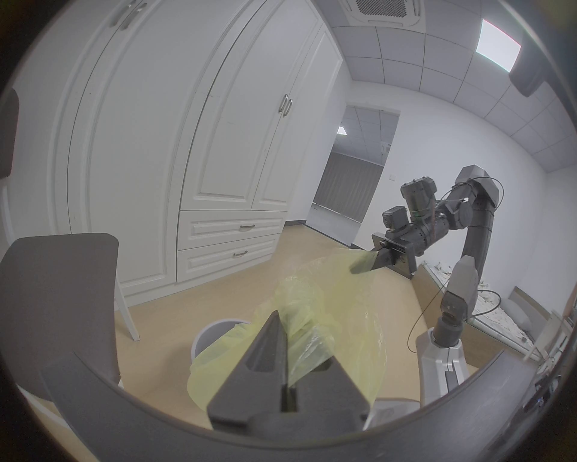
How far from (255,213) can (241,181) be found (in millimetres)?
234

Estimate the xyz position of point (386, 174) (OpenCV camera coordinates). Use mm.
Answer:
(1461, -858, 2030)

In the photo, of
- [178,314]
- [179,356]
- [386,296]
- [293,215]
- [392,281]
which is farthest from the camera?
[293,215]

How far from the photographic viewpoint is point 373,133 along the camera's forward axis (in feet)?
12.100

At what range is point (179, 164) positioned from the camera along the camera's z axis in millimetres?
451

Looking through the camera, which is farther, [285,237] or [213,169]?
[285,237]

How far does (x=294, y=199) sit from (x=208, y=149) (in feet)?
6.104

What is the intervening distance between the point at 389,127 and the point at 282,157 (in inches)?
155.88

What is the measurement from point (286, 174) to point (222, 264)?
0.690m

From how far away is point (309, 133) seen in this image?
0.963 metres

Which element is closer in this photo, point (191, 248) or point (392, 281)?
point (191, 248)

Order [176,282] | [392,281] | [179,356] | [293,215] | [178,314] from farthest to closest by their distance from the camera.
[293,215] → [392,281] → [176,282] → [178,314] → [179,356]

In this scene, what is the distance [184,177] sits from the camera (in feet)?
1.610

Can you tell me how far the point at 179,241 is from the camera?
57.6 cm

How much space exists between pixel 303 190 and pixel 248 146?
1841 millimetres

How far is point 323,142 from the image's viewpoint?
226.2 cm

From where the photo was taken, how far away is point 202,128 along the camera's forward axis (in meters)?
0.453

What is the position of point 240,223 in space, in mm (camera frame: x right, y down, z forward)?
(-267, -45, 840)

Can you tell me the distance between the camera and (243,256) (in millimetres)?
988

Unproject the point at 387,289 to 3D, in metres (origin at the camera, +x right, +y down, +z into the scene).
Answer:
(1.111, 0.647, 1.507)

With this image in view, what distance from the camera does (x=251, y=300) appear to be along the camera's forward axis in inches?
32.79

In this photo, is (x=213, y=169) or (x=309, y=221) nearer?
(x=213, y=169)

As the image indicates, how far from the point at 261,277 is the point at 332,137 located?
2582 mm
